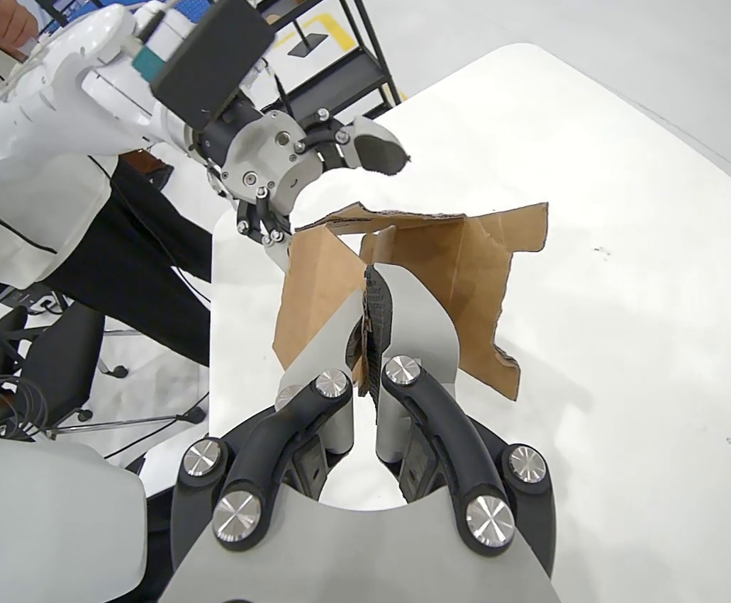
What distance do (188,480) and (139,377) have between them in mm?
1668

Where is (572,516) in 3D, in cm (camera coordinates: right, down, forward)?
(14.3, 15.1, 23.0)

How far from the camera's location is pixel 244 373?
16.92 inches

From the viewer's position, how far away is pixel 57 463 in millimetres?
371

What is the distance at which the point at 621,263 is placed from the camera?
282 millimetres

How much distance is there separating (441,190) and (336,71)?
115.2 centimetres

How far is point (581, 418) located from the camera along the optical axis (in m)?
0.252

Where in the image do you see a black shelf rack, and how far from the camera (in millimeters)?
[362, 63], 1202 millimeters

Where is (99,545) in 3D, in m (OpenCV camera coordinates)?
(-0.285, 0.262, 0.363)

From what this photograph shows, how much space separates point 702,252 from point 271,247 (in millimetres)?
353

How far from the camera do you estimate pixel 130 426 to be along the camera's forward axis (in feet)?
4.338

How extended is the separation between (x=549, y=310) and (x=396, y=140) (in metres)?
0.198

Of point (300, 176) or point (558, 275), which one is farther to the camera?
point (558, 275)

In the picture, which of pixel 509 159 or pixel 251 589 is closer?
pixel 251 589

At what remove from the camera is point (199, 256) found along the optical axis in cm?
85.0

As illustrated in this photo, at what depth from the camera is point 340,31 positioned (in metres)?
2.046

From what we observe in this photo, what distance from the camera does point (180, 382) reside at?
4.293 feet

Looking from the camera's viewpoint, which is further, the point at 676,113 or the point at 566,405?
the point at 676,113
